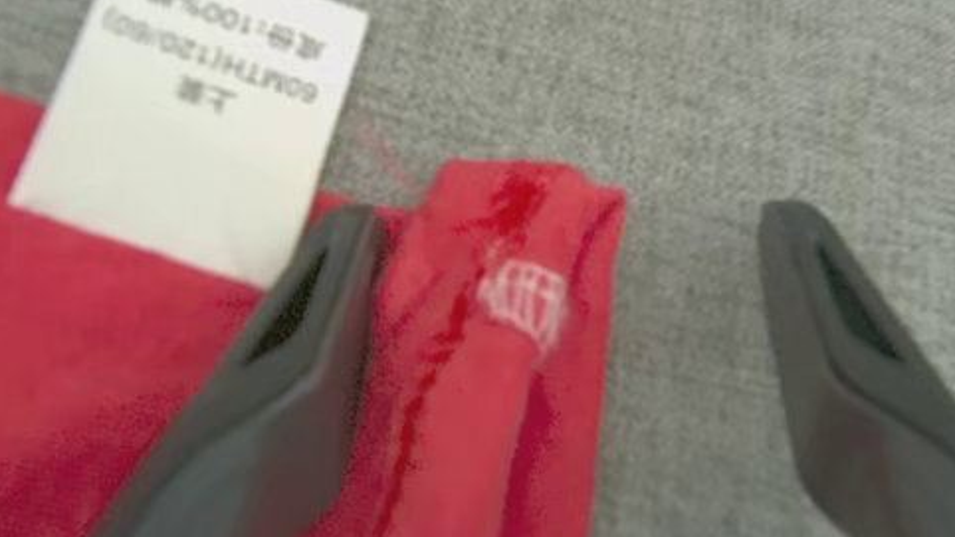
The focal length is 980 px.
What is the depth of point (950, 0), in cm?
12.6
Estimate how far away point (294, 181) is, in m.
0.10
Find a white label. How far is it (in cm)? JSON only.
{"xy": [209, 70], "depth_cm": 9.8}
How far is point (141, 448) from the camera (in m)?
0.08
